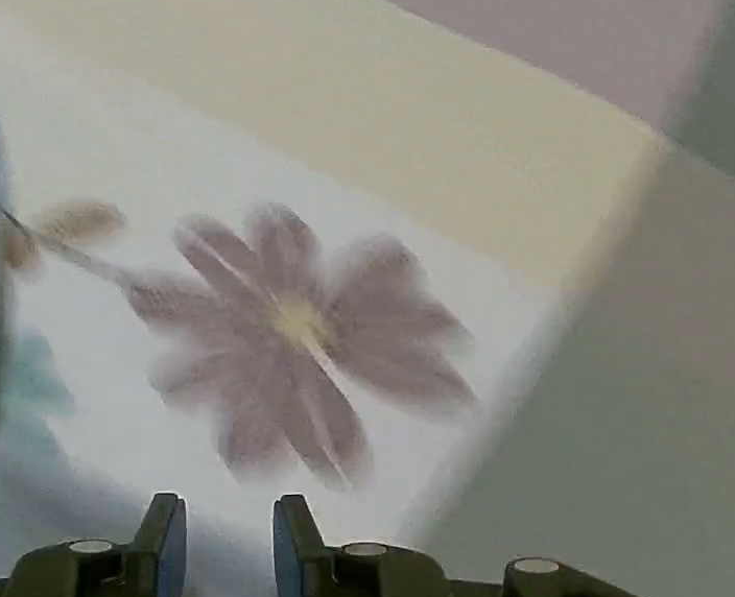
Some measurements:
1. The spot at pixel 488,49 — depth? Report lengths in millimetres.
About 365 mm.
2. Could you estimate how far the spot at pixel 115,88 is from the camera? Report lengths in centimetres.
About 30.9 cm.
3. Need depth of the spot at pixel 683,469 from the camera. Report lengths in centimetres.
About 23.9 cm.
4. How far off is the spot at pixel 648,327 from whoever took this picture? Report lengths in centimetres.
About 27.3 cm.
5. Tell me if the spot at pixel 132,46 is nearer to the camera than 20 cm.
No.
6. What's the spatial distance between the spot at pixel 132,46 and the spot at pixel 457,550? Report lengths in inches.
About 10.0 in.
